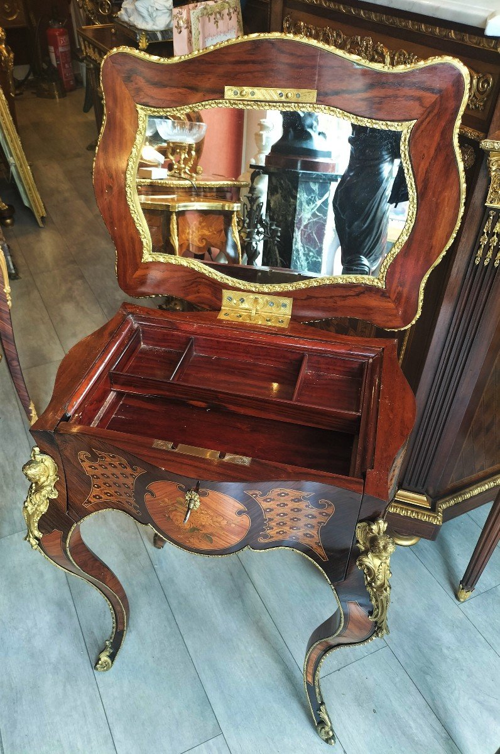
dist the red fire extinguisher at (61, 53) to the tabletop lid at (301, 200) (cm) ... 387
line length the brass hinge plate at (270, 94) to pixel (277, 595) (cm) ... 106
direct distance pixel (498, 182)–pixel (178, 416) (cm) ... 65
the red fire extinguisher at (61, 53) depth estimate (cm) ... 471
